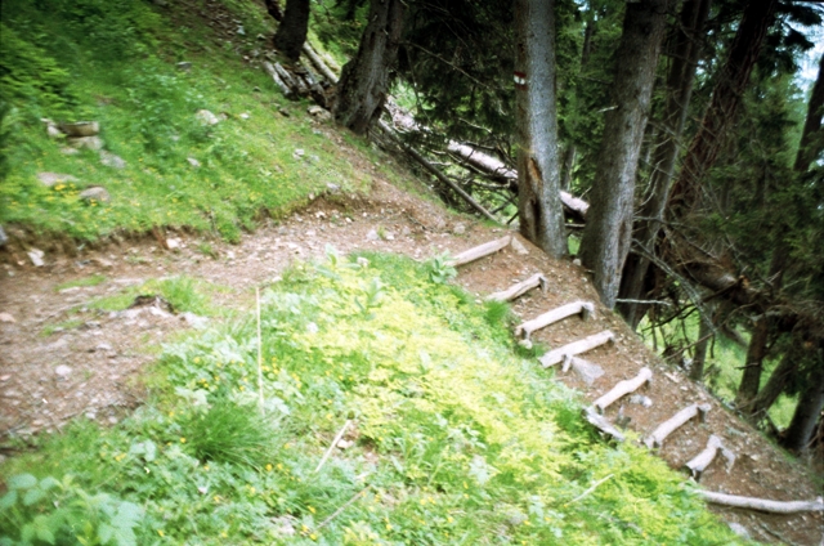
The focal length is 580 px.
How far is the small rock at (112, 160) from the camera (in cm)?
614.3
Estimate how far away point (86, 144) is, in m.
6.07
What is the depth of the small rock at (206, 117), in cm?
746.1
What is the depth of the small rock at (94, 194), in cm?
566.0
